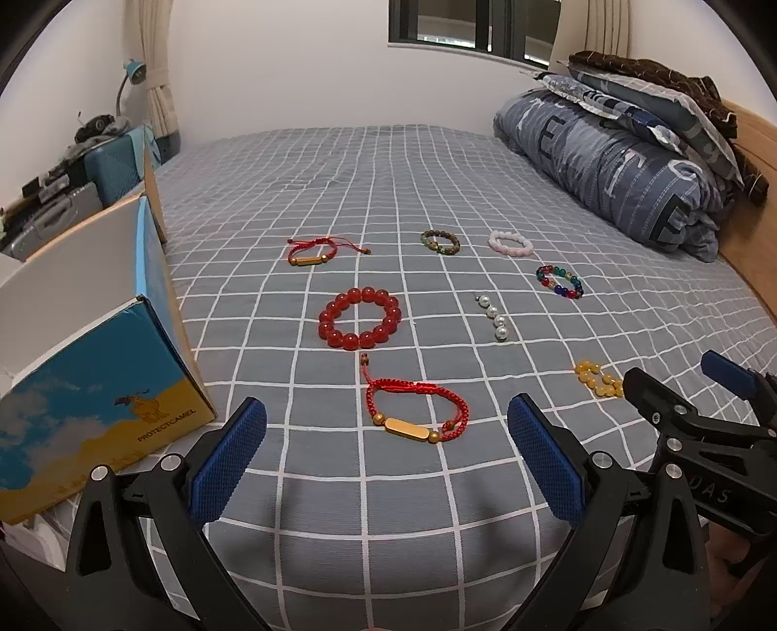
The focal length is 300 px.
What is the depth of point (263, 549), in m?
0.118
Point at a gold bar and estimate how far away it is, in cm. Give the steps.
Location: (395, 425)
Opposite edges: (384, 423), (428, 436)
Size in the image = √((428 − 384)² + (436 − 423)²) = 46 px
Real size ≈ 2.9 cm
Distance from the camera = focal length × real size ÷ size in the image = 300 × 2.9 ÷ 46 = 18.9 cm
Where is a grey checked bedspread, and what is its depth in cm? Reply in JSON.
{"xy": [349, 526], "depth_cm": 13.4}
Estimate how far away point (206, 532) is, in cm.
12.1
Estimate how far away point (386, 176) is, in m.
0.678
